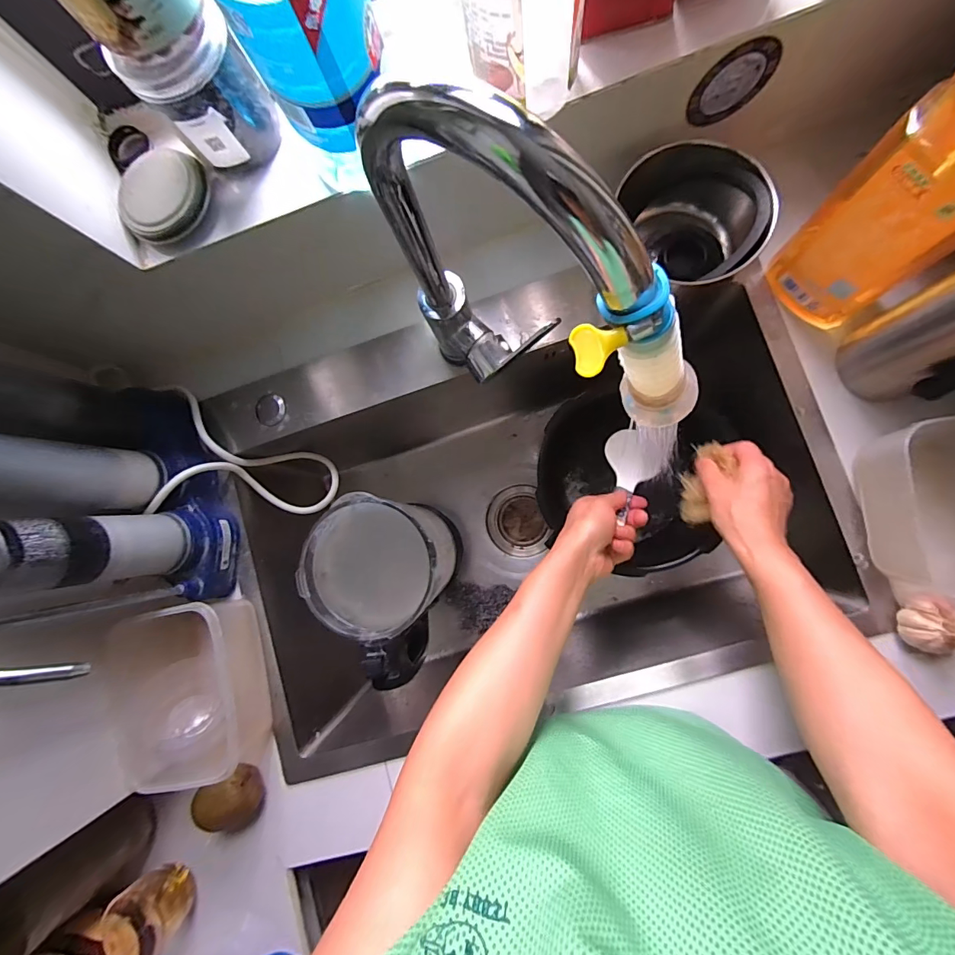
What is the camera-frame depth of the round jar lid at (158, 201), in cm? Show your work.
Opposite edges: (163, 147), (163, 244)
Real size across the view: about 8.4 cm
Size in pixels = 244 - 147 = 97 px
Focal length: about 450 px
Depth = focal length * real size / size in pixels = 450 * 8.4 / 97 = 39.0 cm
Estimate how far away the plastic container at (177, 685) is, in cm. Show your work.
Opposite edges: (187, 603), (187, 790)
Real size across the view: about 19.6 cm
Size in pixels = 790 - 603 = 187 px
Depth = focal length * real size / size in pixels = 450 * 19.6 / 187 = 47.2 cm
